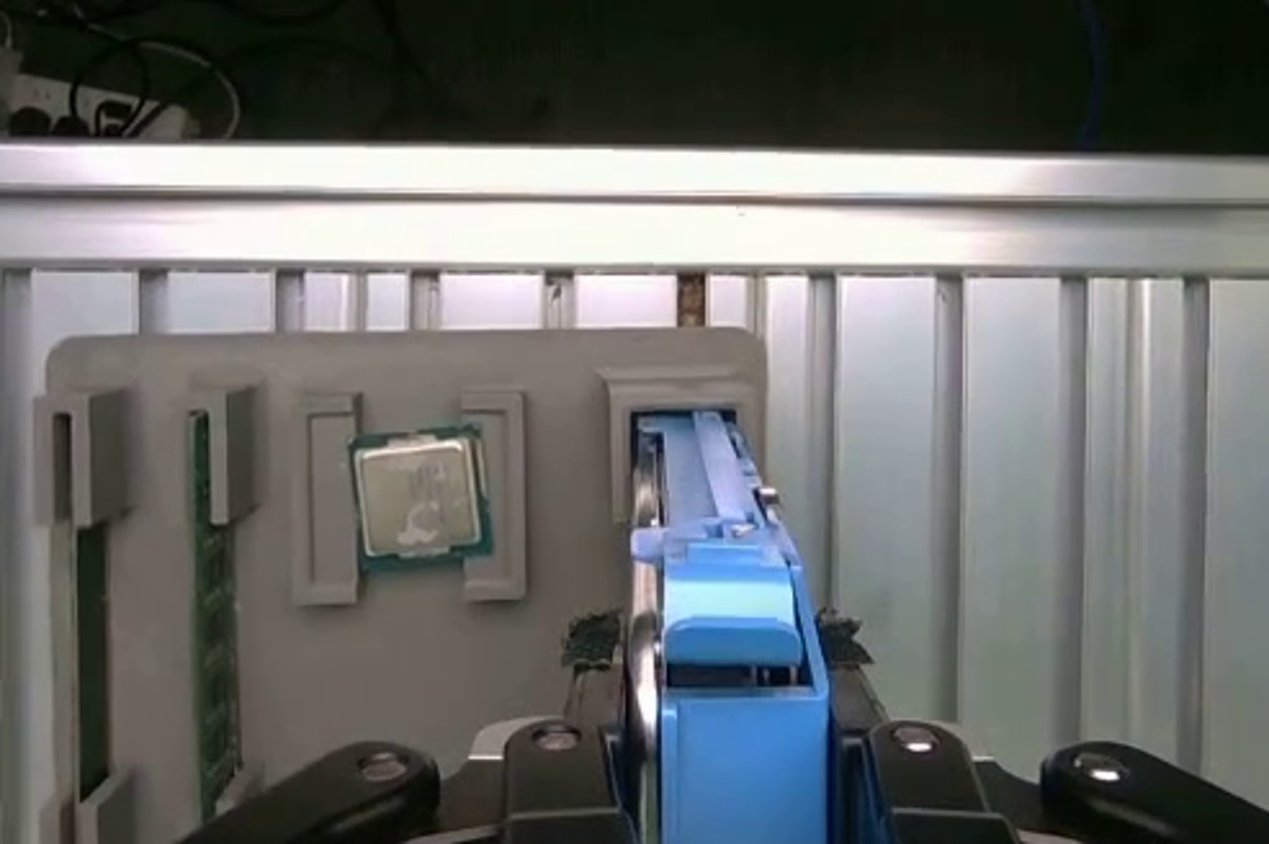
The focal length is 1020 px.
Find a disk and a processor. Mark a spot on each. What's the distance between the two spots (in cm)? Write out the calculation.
Disk: pixel (734, 721), depth ≈ 12.4 cm
Processor: pixel (420, 497), depth ≈ 28.4 cm
Offset in the image plane ≈ 7.5 cm
Depth offset = 28.4 − 12.4 = 16.0 cm
Distance = √(offset in the image plane² + depth offset²) = √(7.5² + 16.0²) = 17.7 cm
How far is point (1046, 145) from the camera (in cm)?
114.6
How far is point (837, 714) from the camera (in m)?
0.124
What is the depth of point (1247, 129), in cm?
116.1
